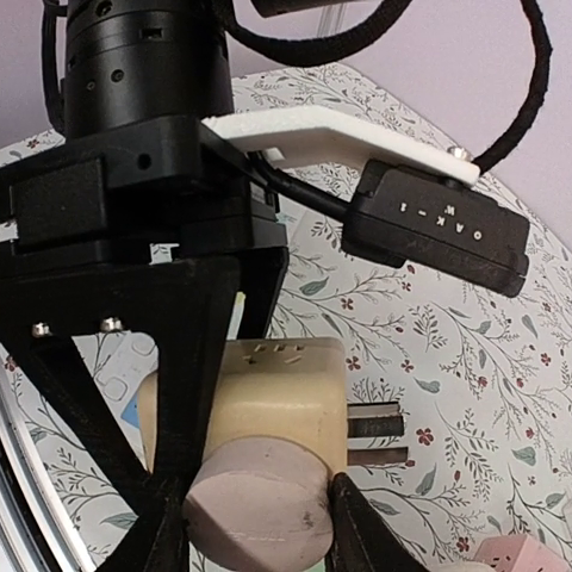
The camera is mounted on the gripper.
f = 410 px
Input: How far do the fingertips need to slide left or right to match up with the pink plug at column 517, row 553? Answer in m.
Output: Right 0.196 m
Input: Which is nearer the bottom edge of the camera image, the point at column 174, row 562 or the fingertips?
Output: The point at column 174, row 562
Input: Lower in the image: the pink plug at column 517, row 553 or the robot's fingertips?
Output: The pink plug at column 517, row 553
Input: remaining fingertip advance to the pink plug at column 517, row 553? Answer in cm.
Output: Around 4.3 cm
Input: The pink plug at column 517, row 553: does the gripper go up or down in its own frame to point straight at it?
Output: Down
